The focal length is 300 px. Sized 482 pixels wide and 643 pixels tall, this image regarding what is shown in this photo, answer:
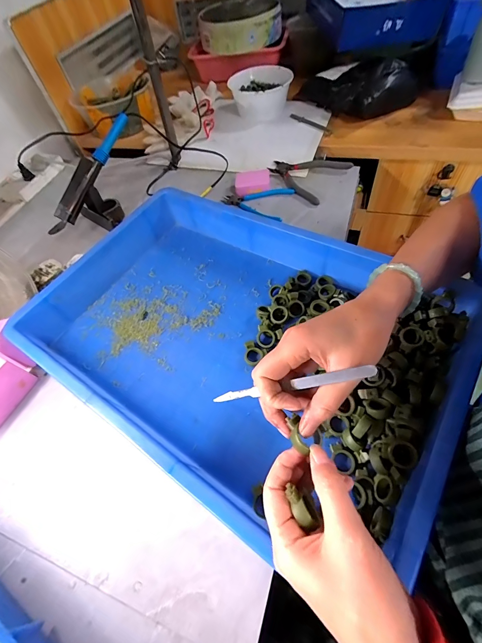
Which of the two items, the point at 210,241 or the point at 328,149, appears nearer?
the point at 210,241

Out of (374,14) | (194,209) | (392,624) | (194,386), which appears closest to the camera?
(392,624)

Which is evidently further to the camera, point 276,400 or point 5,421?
point 5,421

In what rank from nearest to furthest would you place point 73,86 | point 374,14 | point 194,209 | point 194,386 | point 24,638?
point 24,638 < point 194,386 < point 194,209 < point 374,14 < point 73,86

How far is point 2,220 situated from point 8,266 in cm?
38.1

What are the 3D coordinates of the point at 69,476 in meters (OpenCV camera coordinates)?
(-0.228, 0.205, 0.395)

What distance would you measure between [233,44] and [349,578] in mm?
1253

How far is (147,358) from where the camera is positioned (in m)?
0.454

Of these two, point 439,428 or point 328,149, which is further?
point 328,149

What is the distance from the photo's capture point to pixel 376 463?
30.4cm

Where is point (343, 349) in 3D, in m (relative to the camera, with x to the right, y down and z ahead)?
(0.080, 0.022, 0.234)

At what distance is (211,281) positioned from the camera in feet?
1.706

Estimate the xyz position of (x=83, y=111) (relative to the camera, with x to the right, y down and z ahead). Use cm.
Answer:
(-43.7, -58.4, 82.6)

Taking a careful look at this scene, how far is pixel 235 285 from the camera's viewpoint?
20.01 inches

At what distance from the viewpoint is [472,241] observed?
0.293 metres

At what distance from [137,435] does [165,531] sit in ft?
0.386

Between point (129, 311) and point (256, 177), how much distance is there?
39.4cm

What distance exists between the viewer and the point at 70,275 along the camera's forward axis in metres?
0.481

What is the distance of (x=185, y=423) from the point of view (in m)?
0.394

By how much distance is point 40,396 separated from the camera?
460 millimetres

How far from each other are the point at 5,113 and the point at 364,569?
1.207m

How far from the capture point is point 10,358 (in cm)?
44.5

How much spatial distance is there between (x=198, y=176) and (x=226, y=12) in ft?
2.563
